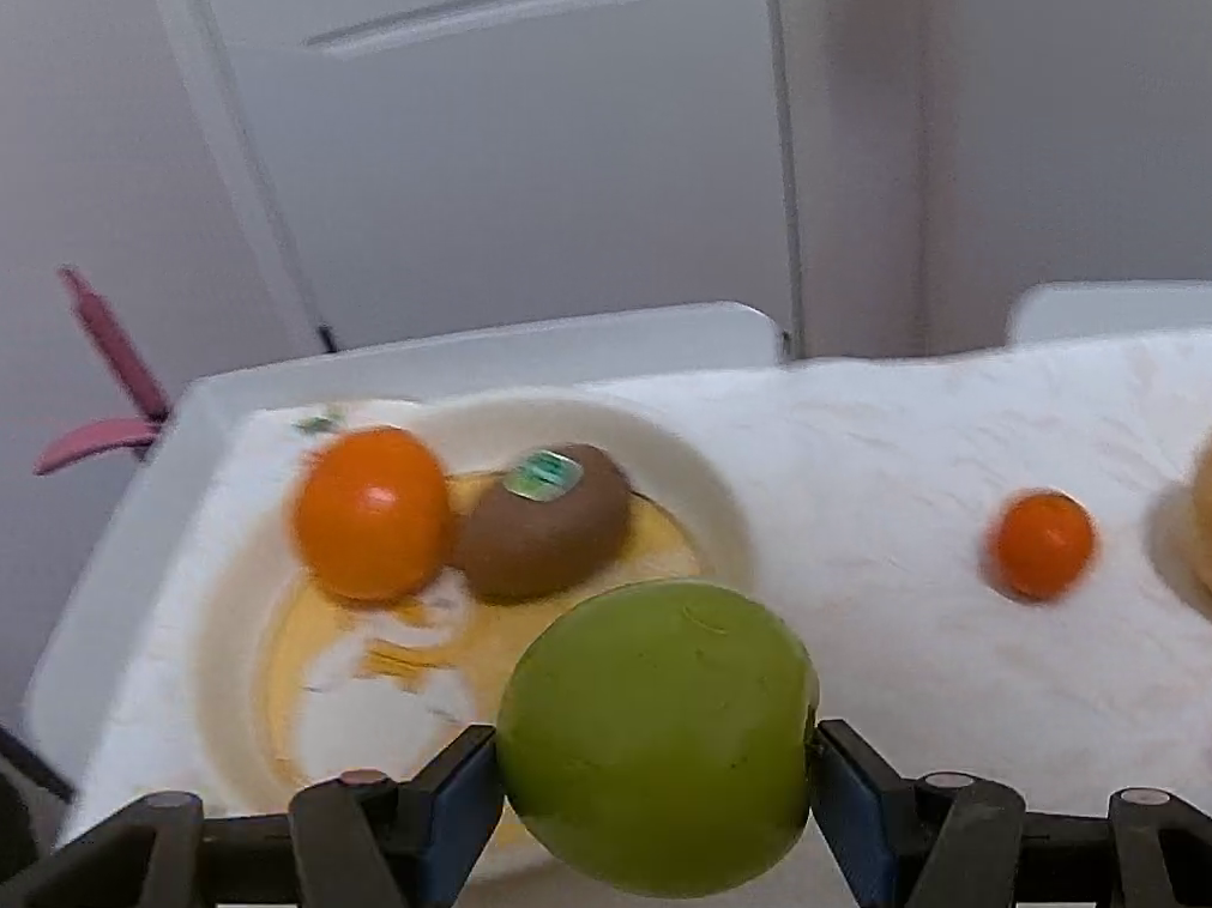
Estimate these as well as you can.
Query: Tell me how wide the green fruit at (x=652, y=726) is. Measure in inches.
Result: 1.8
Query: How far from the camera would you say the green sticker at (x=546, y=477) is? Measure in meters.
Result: 0.292
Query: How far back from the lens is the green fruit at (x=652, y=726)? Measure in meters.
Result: 0.124
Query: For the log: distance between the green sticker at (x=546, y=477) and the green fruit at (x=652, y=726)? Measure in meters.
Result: 0.178
